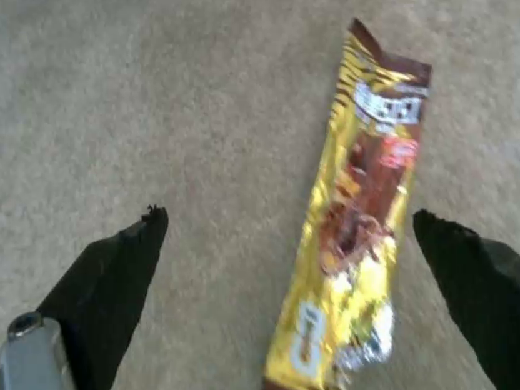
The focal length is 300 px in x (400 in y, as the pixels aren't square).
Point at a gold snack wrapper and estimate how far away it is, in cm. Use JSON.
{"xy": [335, 323], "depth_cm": 17.8}
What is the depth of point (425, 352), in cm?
19.0
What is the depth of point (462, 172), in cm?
22.0
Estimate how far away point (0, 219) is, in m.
0.205
